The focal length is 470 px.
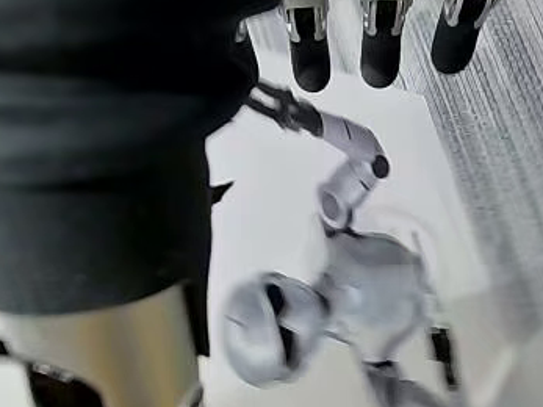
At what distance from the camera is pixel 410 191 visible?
505 millimetres

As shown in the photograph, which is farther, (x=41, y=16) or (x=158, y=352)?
(x=158, y=352)

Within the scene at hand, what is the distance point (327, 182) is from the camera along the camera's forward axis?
1.346 ft

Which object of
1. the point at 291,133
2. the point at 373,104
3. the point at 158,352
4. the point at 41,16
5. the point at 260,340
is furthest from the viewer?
the point at 373,104

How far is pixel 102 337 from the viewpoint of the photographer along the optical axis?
0.222 ft

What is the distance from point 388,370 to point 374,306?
50mm

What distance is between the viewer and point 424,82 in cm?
61.1

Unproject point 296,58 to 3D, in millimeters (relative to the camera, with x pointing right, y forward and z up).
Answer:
(8, 157, 49)

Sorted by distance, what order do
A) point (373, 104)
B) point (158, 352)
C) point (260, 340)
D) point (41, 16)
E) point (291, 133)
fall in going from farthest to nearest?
point (373, 104) → point (291, 133) → point (260, 340) → point (158, 352) → point (41, 16)

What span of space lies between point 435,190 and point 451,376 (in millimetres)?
211

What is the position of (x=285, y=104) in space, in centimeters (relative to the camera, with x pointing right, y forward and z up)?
(1.3, 40.6, 8.6)

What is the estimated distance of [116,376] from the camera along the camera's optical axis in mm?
72

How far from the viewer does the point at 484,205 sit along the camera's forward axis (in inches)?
22.35

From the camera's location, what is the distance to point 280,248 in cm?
35.3

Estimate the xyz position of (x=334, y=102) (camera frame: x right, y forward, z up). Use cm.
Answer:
(6.2, 45.9, 10.1)

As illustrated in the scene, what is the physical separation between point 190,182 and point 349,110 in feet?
1.412

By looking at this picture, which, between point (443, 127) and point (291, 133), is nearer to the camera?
point (291, 133)

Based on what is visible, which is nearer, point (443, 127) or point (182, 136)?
point (182, 136)

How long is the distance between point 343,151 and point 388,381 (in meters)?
0.201

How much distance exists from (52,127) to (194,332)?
0.039 m

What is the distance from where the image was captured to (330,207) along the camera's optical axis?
40.3cm

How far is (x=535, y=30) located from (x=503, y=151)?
0.148m

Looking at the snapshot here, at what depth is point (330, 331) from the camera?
0.359 meters
